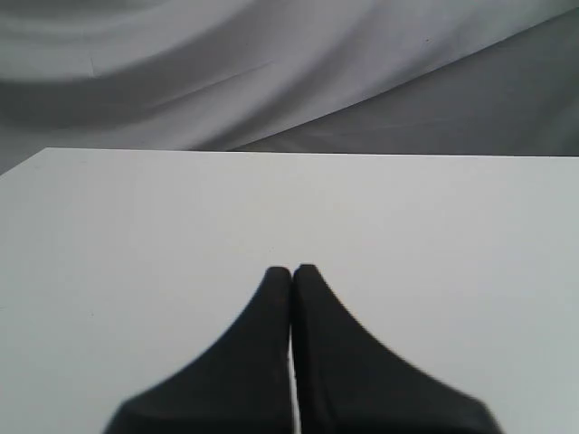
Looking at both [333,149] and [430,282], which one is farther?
[333,149]

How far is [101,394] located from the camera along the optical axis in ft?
1.069

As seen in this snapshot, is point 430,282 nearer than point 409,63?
Yes

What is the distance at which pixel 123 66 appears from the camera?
1026 mm

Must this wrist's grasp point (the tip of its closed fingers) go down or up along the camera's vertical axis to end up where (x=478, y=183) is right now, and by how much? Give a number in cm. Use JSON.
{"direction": "up", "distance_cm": 4.8}

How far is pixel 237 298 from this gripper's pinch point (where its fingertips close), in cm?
29.9

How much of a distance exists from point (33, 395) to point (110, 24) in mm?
887

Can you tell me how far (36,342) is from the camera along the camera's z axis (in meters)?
0.373

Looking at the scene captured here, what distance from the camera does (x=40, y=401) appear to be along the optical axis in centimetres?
32.3

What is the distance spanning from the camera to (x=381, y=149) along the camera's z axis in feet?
3.762

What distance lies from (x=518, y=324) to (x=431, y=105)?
0.814 meters

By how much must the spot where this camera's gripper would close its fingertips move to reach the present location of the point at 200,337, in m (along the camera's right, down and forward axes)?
(-0.074, 0.085, 0.250)

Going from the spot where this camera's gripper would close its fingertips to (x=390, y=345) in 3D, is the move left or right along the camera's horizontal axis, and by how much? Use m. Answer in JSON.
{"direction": "right", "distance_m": 0.079}

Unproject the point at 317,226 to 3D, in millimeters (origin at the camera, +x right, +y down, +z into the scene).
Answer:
(35, 34, 509)

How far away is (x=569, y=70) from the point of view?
3.497 feet

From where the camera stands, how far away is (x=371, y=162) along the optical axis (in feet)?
2.150

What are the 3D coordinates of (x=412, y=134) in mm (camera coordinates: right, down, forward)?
(314, -158, 1128)

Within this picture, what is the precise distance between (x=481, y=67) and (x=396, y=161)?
0.562 m

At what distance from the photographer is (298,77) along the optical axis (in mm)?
1041

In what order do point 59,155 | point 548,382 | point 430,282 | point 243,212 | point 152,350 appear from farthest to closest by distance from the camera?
point 59,155
point 243,212
point 430,282
point 152,350
point 548,382

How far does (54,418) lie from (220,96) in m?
0.851

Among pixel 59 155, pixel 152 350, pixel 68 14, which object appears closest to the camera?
pixel 152 350

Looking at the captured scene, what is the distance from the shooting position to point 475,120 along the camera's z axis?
3.653 feet

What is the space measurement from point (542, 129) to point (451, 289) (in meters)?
0.899

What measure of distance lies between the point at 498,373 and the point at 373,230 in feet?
0.664

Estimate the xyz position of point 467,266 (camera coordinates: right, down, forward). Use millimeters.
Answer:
(175, 68, 436)

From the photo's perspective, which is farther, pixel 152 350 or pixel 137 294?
pixel 137 294
